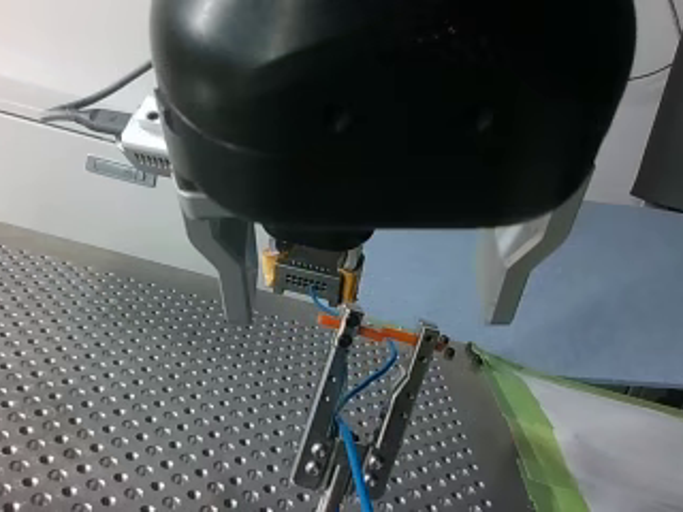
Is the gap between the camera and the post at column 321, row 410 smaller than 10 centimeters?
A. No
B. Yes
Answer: A
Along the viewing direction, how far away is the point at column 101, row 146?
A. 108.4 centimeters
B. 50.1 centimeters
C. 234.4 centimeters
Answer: A
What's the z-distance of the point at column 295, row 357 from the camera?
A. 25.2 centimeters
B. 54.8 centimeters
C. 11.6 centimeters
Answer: B
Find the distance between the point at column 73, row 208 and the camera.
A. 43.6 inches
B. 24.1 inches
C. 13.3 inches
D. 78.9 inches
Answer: A
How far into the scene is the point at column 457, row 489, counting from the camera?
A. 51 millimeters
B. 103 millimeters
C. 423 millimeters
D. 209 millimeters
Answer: C
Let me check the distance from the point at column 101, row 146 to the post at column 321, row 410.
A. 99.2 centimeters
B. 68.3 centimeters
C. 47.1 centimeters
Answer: A
